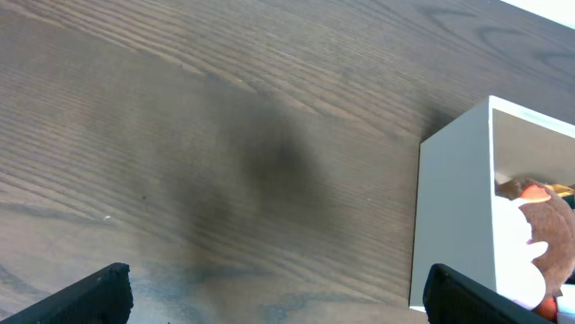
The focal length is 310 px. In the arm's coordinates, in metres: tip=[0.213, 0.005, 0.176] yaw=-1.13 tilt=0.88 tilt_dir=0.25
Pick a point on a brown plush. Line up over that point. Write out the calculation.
Brown plush: pixel (550, 215)
Spot straight below the gripper: (225, 294)
Error right in the picture ≈ 0.257 m
Error up in the picture ≈ 0.060 m
Picture right, in the arm's axes = (cos(yaw), sin(yaw)) = (cos(-1.13), sin(-1.13)) = (0.427, -0.904)
Picture up, in the arm's axes = (-sin(yaw), cos(yaw)) = (0.904, 0.427)
Move = error right × picture right + error up × picture up = 0.257 × (0.427, -0.904) + 0.060 × (0.904, 0.427) = (0.164, -0.207) m
Goal = tip + move = (0.213, 0.005) + (0.164, -0.207) = (0.377, -0.202) m
Length of the move = √(0.164² + (-0.207)²) = 0.264 m
Lined up before moving (within 0.02 m)? 0.264 ≥ 0.02, so no
